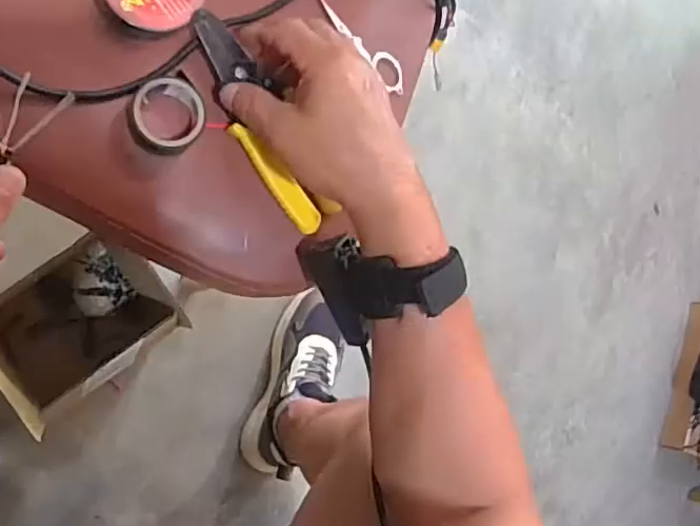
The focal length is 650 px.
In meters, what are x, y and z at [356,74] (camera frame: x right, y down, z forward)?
(0.007, -0.108, 0.368)

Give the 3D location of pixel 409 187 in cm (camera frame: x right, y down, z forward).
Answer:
(3.5, -4.2, 37.3)

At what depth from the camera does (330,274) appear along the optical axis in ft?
1.396

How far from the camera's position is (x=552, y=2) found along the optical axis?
49.65 inches

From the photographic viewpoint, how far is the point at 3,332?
75.3 cm

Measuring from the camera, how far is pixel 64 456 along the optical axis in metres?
0.770

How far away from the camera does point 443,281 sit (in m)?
0.371

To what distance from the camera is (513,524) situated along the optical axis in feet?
1.143

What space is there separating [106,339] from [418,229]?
59.0cm

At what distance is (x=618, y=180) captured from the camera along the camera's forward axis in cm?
134.2

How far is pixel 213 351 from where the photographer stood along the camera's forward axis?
882 millimetres

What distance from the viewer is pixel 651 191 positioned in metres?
1.412

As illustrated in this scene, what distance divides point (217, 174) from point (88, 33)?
127 millimetres

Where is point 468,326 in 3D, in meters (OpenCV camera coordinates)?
(0.071, 0.037, 0.378)
